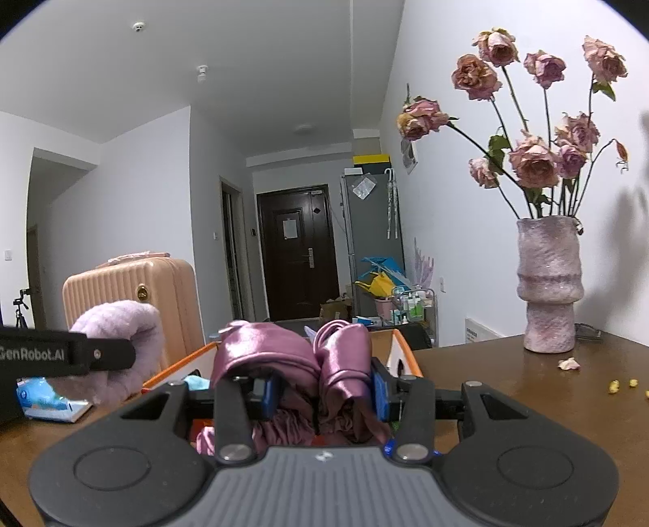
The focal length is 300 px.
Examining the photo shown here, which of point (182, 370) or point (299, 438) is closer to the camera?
point (299, 438)

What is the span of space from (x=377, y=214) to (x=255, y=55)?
192.2cm

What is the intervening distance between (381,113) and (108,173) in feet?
10.392

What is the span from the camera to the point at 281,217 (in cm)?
473.7

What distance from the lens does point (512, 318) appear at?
3.088 feet

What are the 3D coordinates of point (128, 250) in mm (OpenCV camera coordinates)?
(-2038, -440, 2626)

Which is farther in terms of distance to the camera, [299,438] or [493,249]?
[493,249]

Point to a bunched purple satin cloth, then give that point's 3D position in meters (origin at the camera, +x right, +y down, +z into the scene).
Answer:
(283, 352), at (-0.016, 0.022, 0.111)

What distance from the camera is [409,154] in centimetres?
201.9

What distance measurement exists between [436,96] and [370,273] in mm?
1707

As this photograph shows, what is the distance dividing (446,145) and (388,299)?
4.544 feet

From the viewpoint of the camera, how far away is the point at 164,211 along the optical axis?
101.15 inches

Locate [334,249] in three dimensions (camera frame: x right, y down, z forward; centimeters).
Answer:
(14.7, -69.1, 476.1)

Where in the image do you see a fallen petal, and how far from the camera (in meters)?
(568, 363), 0.344 meters

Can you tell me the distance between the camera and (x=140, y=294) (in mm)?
460

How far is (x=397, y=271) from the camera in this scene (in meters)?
2.492

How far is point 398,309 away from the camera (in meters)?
2.101

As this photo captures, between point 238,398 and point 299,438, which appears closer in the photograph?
point 238,398

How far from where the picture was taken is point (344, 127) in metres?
3.649
